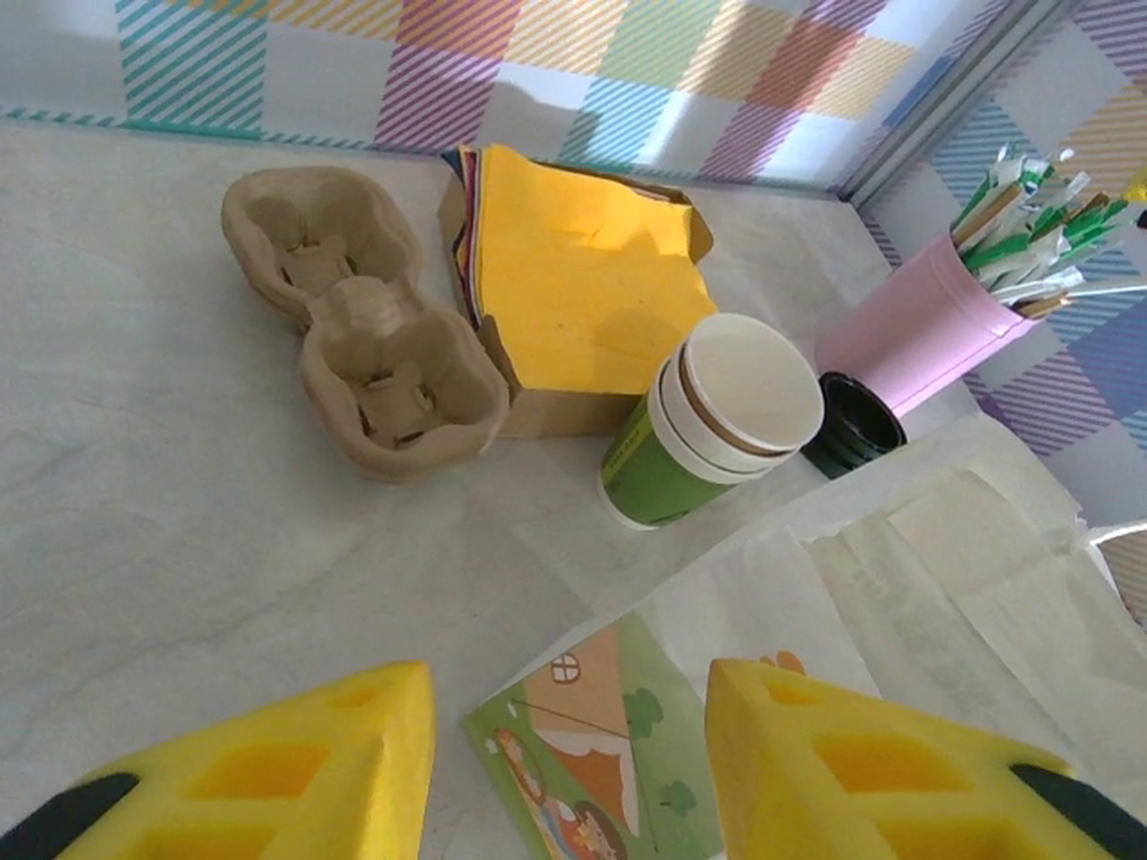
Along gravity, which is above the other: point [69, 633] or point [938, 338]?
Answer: point [938, 338]
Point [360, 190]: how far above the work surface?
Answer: 6.1cm
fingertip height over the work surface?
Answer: 29.6cm
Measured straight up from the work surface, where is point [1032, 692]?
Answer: 20.9cm
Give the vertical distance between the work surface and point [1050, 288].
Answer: 18.4cm
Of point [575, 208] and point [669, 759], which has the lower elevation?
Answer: point [575, 208]
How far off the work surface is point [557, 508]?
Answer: 0.0cm
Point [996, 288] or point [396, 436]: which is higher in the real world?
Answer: point [996, 288]
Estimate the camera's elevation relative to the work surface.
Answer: 38.5cm
